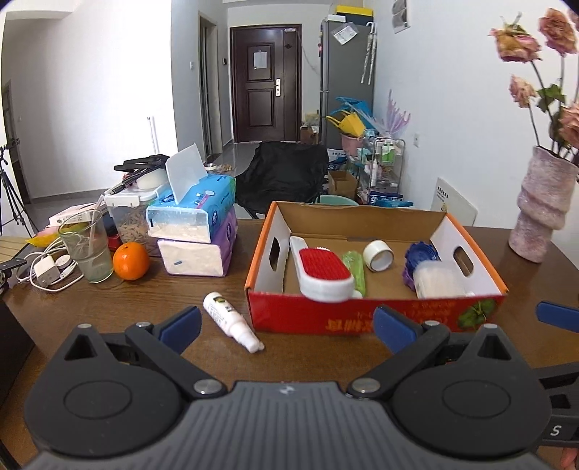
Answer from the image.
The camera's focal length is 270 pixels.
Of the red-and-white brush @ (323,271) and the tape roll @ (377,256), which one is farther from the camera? the tape roll
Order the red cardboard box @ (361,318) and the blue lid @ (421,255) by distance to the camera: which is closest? the red cardboard box
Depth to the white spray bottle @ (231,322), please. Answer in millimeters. around 303 millimeters
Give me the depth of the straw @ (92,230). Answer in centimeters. around 36 centimeters
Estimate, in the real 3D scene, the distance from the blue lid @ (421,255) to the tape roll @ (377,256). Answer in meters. around 0.07 meters
